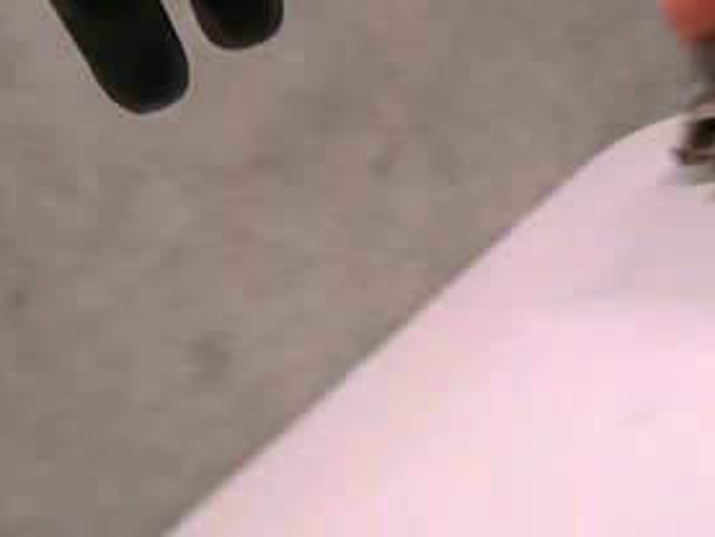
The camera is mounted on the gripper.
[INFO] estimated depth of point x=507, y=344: 0.576m
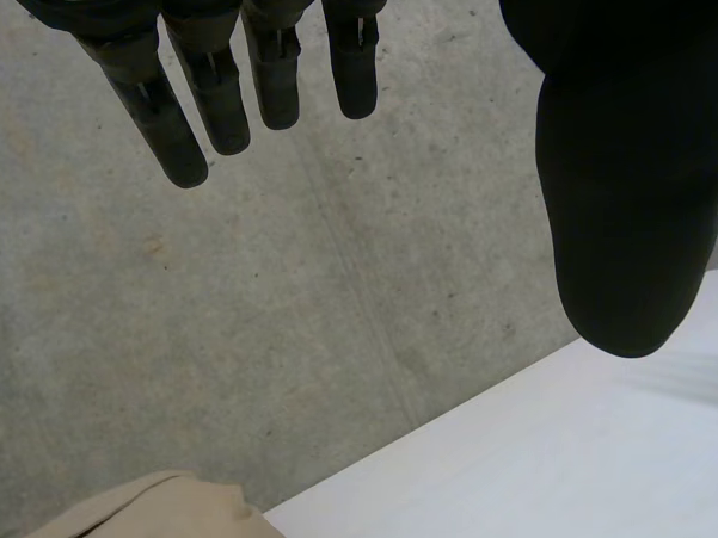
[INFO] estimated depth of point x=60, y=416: 0.604m
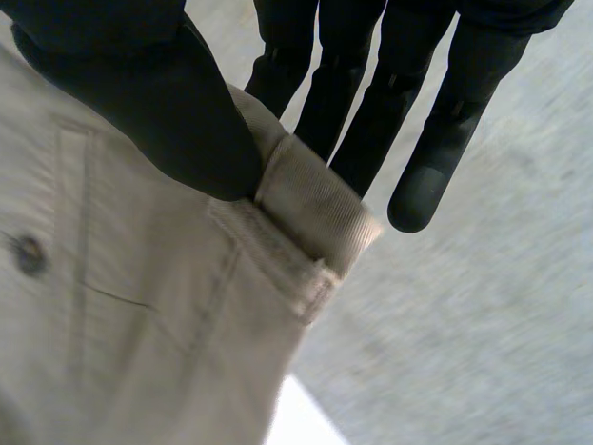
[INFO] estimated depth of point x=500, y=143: 0.633m
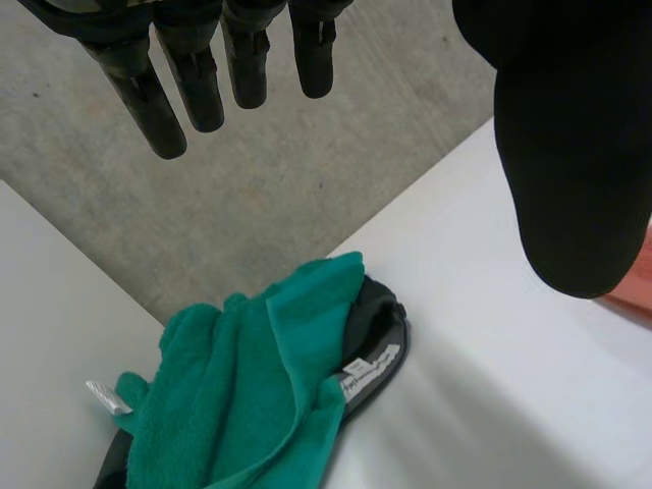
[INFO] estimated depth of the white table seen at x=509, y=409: 0.242m
